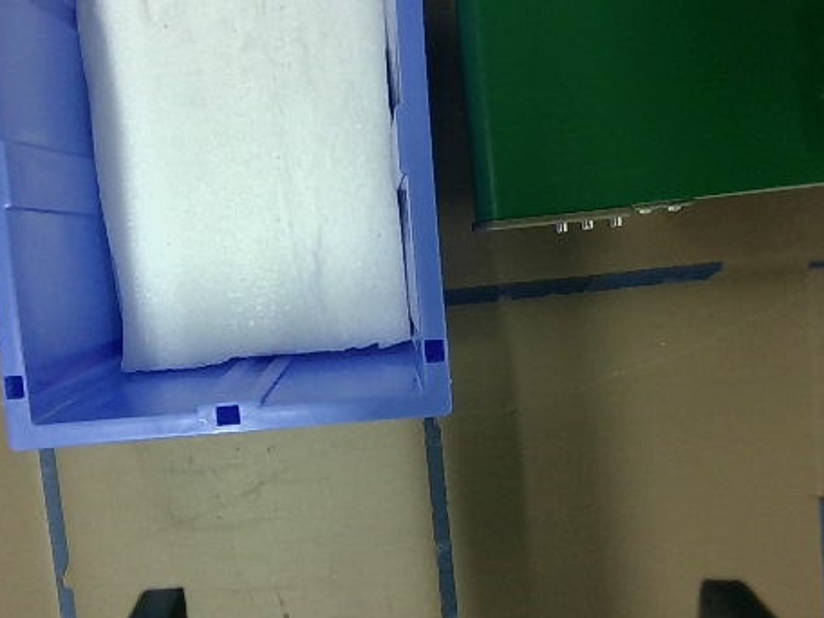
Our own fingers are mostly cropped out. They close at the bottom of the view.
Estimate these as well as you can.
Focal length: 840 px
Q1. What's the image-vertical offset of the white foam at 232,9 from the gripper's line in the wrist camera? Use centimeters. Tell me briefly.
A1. Target offset 18.7 cm up.

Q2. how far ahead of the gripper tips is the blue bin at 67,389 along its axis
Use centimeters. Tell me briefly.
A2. I'd say 25.8 cm.

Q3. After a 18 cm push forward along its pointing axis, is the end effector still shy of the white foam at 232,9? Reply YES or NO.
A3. YES

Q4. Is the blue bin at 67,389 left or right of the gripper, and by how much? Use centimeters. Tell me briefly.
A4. Looks like 16.7 cm to the left.

